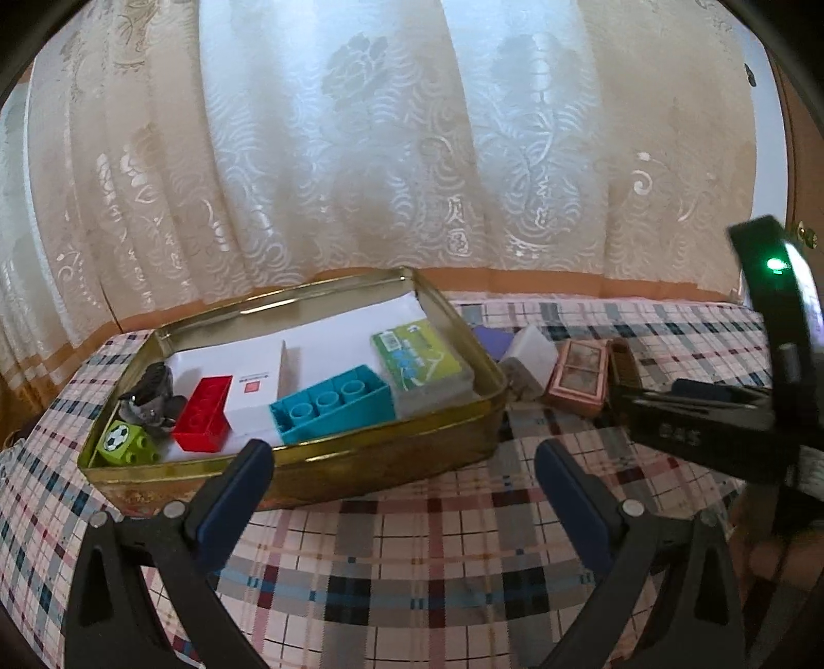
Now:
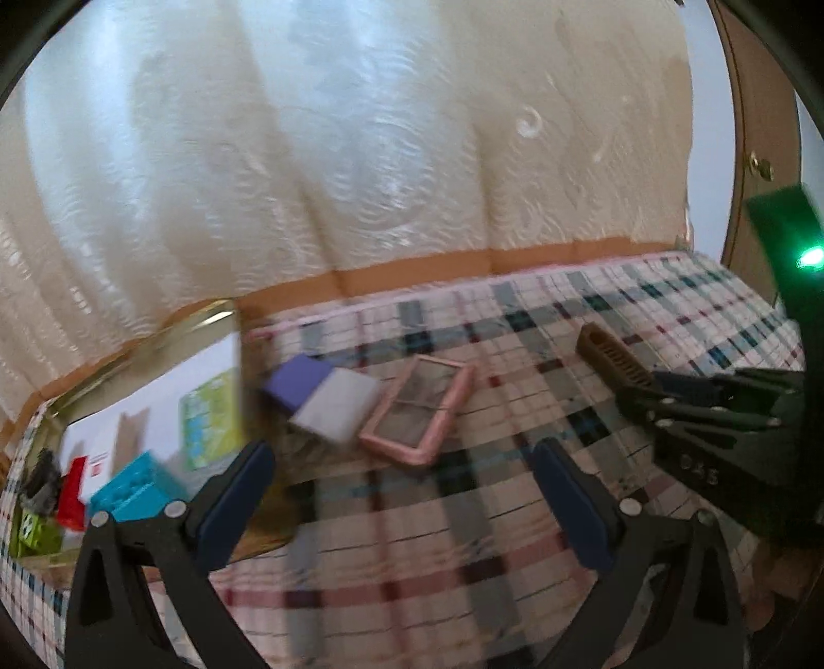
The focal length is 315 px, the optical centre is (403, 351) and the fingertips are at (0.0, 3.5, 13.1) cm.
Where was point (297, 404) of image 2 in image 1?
[499, 354]
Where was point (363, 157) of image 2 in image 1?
[534, 184]
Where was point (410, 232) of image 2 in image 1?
[552, 250]
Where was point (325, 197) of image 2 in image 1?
[500, 207]
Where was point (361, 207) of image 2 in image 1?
[524, 222]
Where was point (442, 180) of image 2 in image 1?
[583, 216]
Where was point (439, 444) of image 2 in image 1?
[605, 394]
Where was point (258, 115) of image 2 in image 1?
[464, 125]
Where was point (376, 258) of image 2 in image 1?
[522, 264]
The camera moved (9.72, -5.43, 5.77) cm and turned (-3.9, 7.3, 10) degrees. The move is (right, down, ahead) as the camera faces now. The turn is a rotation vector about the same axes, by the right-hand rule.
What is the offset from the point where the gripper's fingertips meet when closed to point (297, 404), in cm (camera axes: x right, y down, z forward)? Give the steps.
Same point in image 1: (499, 354)
Lens distortion: small
Without the rotation = (499, 354) rotated by (3.9, -7.3, -10) degrees = (454, 320)
Disparity in x = 454 - 297 = 157 px
Pixels from centre = 454 - 403 = 51 px
Depth = (focal length · move right - pixels from centre · move ahead) / disparity = (315 · 9.72 - 51 · 5.77) / 157 = (3061.8 - 294.27) / 157 = 2767.53 / 157 = 17.6 cm
Right of the camera ≈ -6.2 cm
Down from the camera ≈ 3.1 cm
Offset = (right, down, depth) - fingertips = (-6.2, 3.1, 17.6) - (0.0, 3.5, 13.1) = (-6.2, -0.4, 4.5) cm
If I closed now, would that point be between the fingertips? no
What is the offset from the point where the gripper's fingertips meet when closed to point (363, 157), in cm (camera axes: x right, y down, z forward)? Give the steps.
Same point in image 1: (534, 184)
Lens distortion: too large to triangulate
Depth by eye ≈ 20.9 cm
Right of the camera ≈ -3.1 cm
Down from the camera ≈ -15.1 cm
Offset = (right, down, depth) - fingertips = (-3.1, -15.1, 20.9) - (0.0, 3.5, 13.1) = (-3.1, -18.6, 7.8) cm
If I closed now, would that point be between the fingertips? no
